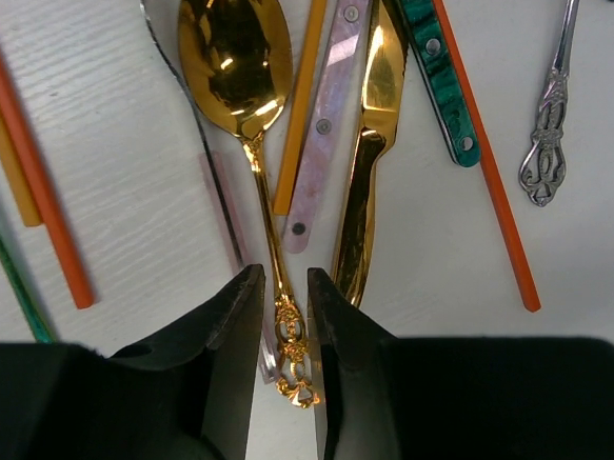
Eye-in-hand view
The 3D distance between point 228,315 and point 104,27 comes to 12.5 cm.
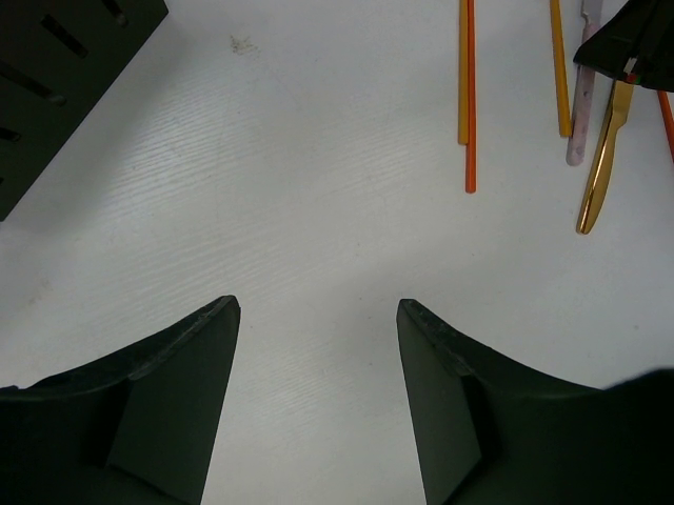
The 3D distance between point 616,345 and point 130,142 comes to 44.5 cm.
